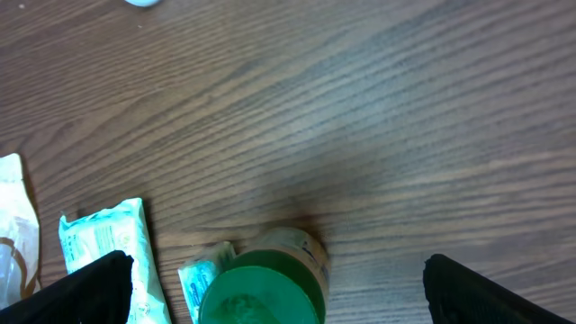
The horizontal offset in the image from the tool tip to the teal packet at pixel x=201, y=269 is 2 inches left.
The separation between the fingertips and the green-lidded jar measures 2 inches.
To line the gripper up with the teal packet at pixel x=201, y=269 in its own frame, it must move 3 inches down.
